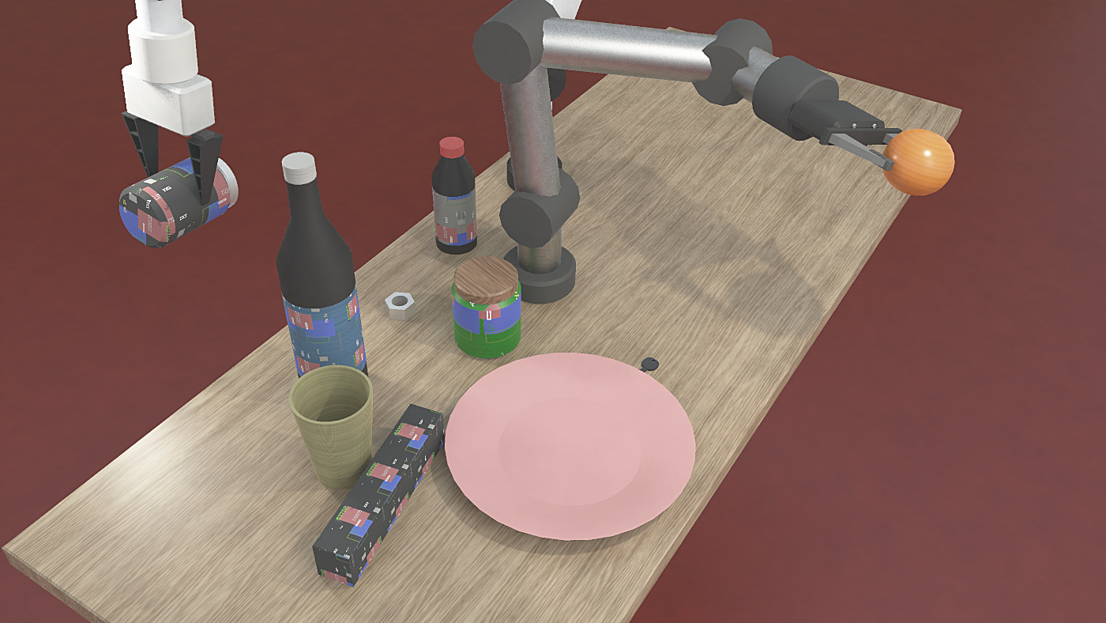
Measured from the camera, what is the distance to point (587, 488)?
1.049 m

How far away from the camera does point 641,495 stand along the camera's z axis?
1035mm

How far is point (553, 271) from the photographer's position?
1271 millimetres

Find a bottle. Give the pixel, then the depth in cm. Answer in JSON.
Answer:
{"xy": [454, 199], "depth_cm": 129.3}

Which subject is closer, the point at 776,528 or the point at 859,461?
the point at 776,528

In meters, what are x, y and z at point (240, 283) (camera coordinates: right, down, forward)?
(-0.705, -0.063, 2.302)

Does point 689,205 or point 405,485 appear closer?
point 405,485

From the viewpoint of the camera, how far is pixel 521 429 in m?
1.109

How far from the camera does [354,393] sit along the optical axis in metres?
1.039

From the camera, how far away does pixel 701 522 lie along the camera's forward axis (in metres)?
1.820

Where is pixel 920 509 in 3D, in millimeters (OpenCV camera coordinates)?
(668, 359, 1852)

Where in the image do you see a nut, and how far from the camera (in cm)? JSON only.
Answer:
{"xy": [400, 306], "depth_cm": 124.2}

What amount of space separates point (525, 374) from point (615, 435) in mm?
128

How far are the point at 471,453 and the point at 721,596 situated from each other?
0.803 metres

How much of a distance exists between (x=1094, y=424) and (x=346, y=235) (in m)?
1.675

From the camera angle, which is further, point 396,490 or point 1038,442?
point 1038,442

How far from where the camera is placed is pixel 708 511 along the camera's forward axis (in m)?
1.840

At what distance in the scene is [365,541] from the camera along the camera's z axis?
95.6 cm

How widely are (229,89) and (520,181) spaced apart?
2.064 metres
